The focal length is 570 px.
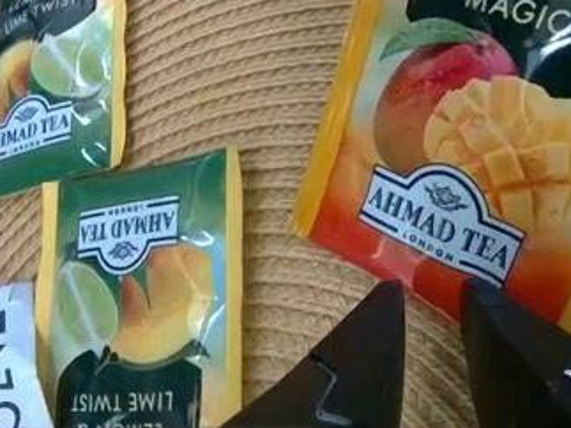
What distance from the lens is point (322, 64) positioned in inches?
4.92

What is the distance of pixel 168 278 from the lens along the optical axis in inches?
5.20

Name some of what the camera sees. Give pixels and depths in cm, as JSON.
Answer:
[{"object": "yellow-orange mango tea sachet", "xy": [538, 129], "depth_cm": 9.5}]

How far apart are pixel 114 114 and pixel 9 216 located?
40 mm

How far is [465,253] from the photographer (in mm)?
99

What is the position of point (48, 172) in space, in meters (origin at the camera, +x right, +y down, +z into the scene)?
(-0.059, -0.011, 0.160)

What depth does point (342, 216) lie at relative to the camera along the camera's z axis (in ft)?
0.37

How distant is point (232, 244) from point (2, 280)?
71mm

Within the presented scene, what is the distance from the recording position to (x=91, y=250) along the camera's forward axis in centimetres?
14.6

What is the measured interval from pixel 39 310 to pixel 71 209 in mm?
25

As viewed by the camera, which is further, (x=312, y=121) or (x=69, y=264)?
(x=69, y=264)

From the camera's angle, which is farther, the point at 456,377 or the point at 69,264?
the point at 69,264

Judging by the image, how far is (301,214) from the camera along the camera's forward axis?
0.12 meters

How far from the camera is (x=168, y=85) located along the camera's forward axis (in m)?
0.15

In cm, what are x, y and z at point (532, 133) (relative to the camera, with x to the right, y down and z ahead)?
(4.3, -1.4, 9.5)

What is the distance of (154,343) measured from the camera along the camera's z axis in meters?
0.13

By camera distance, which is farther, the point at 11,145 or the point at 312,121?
the point at 11,145

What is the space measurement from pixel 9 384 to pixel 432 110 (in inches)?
4.57
